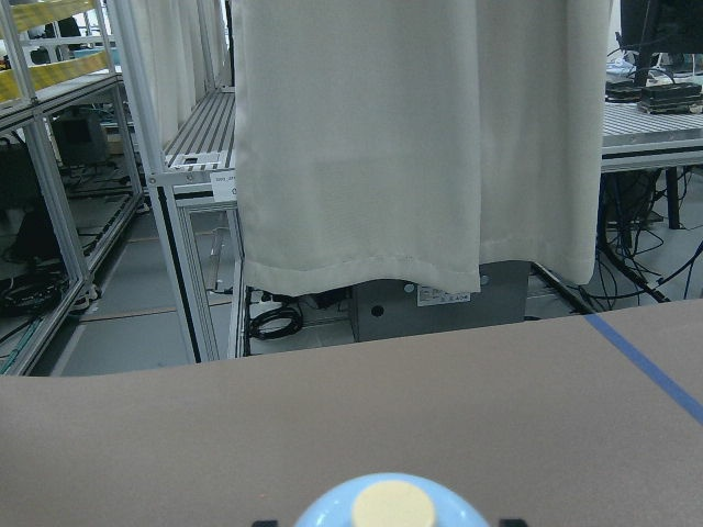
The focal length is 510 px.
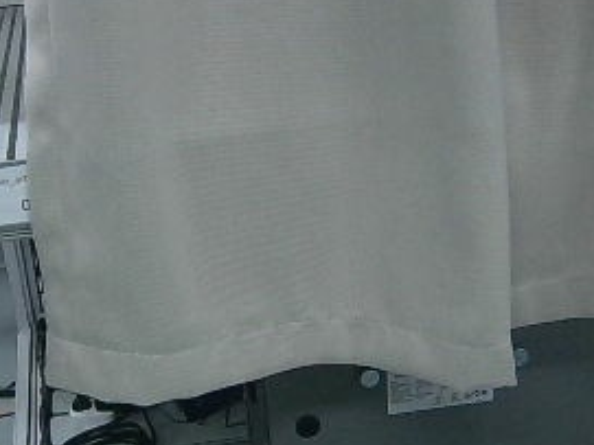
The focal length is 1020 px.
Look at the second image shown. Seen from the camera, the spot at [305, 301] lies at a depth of 96.0 cm.
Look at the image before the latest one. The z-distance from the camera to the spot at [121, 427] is 26.4 cm.
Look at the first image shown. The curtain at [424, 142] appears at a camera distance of 84.7 cm.
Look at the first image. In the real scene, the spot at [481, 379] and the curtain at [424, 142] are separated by 62.3 cm, point to point.
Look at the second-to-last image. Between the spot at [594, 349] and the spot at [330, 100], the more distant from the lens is the spot at [330, 100].
